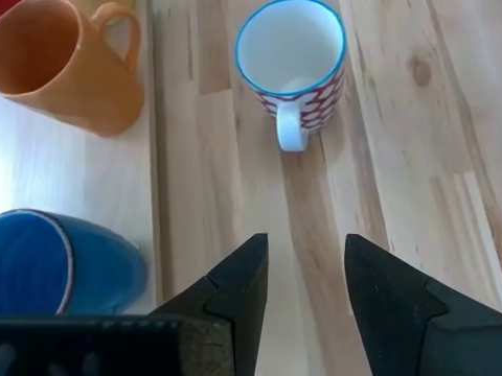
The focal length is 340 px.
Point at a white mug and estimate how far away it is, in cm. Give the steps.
Pixel: (291, 42)
Endpoints: (242, 75), (342, 75)
Span in the image = 342 - 242 = 100 px
Physical span ~ 7.5 cm
Depth = focal length * physical span / span in the image = 340 * 7.5 / 100 = 25.5 cm
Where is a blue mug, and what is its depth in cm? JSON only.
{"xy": [46, 265], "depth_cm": 25.7}
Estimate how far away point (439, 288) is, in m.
0.07
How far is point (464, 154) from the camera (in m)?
0.31
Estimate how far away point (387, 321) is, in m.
0.08
